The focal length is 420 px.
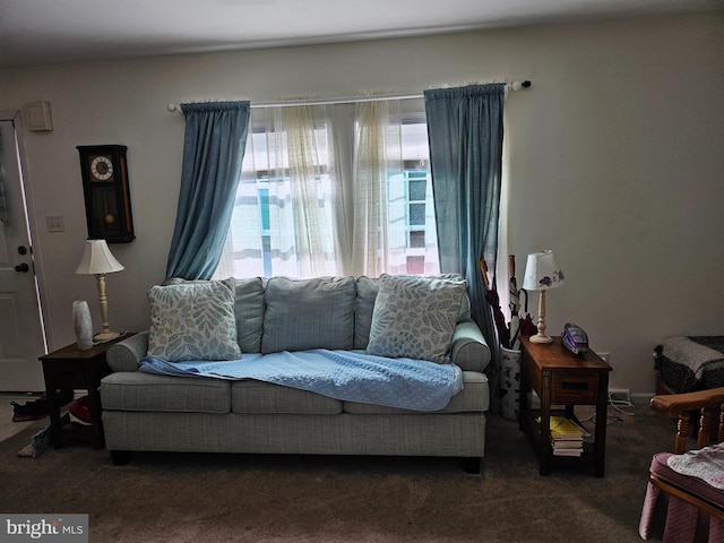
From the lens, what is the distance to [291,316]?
2.55m

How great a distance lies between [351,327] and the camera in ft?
8.32

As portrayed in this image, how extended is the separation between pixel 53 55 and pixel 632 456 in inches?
164

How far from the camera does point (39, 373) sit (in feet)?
10.4

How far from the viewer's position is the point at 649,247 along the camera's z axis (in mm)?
2625

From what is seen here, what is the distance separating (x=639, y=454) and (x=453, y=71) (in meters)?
2.39

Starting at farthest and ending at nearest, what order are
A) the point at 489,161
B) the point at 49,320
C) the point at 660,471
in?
1. the point at 49,320
2. the point at 489,161
3. the point at 660,471

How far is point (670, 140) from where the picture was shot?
2.54 m

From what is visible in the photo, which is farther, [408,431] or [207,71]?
[207,71]

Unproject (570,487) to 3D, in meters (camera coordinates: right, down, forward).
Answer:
(0.95, 0.98, 1.91)

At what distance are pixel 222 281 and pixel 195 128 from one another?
104cm

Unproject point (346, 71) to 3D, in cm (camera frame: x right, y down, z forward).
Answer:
(-10, -129, 273)

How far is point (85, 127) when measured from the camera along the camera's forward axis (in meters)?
2.93

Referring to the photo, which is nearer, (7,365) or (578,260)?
(578,260)

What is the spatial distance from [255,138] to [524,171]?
5.80ft

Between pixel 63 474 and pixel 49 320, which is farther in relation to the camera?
pixel 49 320

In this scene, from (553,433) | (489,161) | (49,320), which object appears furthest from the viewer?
(49,320)

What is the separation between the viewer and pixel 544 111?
2.61 meters

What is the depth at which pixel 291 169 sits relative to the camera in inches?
109

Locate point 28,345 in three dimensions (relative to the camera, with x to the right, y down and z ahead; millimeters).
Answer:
(-2487, 553, 3146)

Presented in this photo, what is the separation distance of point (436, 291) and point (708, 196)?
1.79 m

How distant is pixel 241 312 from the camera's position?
258 cm

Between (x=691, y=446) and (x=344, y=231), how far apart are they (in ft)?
7.41
